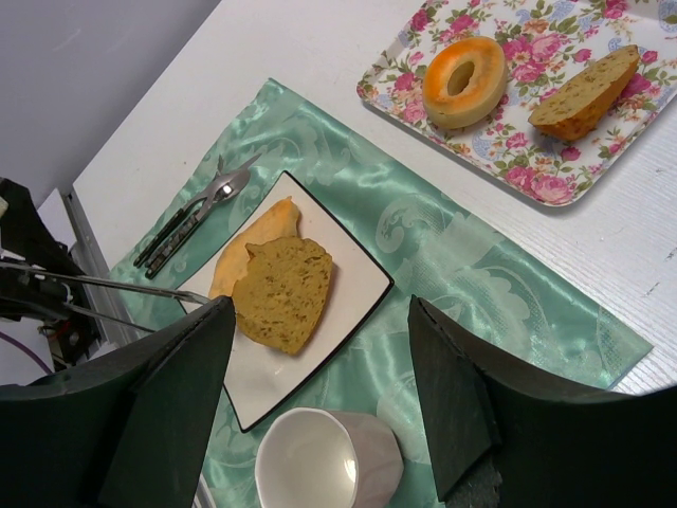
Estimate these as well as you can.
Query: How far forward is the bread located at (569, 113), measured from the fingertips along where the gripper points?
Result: About 9.1 in.
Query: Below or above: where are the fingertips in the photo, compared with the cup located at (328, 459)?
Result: The fingertips appear above the cup located at (328, 459) in the photo.
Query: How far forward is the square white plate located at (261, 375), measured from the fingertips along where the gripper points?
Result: About 3.8 in.
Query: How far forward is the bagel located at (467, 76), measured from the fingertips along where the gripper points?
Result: About 13.3 in.
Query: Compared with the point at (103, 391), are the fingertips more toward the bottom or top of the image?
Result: The fingertips are nearer the top of the image than the point at (103, 391).
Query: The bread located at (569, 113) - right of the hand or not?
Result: Yes
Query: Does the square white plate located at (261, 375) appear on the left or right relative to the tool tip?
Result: I'd say left.
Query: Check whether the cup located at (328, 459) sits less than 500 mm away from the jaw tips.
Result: Yes
